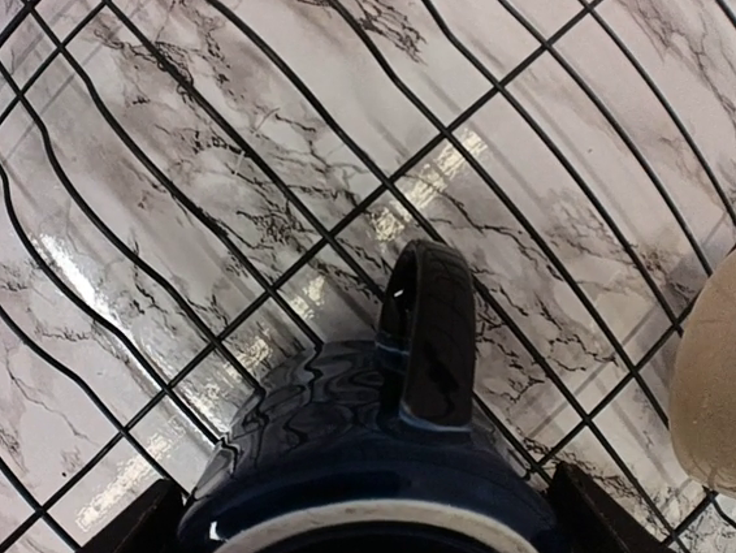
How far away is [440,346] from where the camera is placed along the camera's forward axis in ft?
0.267

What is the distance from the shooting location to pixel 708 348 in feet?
0.434

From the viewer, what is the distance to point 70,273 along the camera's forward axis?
0.532ft

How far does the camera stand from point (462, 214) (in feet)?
0.544

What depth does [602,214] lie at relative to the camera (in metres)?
0.168

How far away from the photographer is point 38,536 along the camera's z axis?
0.171m

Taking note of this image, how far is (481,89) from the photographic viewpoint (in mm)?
162

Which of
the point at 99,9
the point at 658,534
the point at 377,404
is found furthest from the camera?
the point at 658,534

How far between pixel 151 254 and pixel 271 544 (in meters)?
0.134

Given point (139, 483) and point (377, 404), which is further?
point (139, 483)

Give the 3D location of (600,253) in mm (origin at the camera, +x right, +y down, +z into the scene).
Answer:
(96, -10, 169)

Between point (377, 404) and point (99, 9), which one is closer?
point (377, 404)

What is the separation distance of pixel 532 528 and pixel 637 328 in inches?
5.64

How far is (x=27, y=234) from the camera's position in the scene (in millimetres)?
160

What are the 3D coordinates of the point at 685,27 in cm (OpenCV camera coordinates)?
(16.1, -12.4, 16.2)

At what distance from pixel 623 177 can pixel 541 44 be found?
0.215ft

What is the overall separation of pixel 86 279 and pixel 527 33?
0.211 meters

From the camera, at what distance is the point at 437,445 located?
68mm

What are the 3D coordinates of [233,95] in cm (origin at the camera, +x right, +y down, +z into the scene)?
(-5.2, -7.0, 15.9)

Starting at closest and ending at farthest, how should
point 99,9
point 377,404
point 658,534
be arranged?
point 377,404, point 99,9, point 658,534

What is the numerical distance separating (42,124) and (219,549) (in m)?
0.192

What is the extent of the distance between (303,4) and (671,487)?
0.942ft
